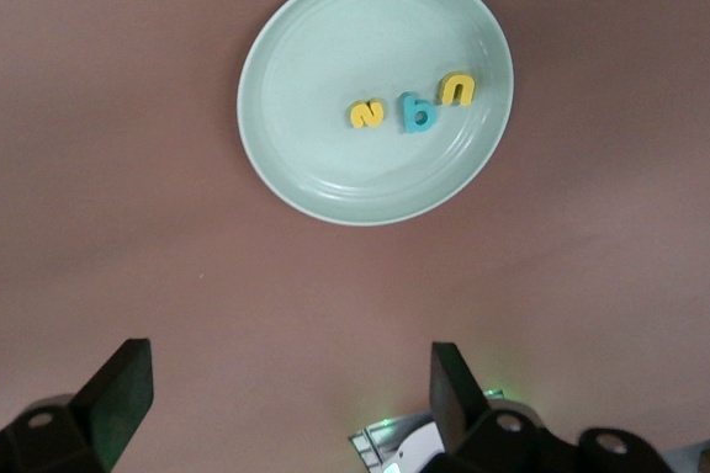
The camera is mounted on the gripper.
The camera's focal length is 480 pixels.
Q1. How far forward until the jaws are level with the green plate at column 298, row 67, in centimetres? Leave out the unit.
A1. 19.0

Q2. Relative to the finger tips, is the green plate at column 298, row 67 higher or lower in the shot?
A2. higher

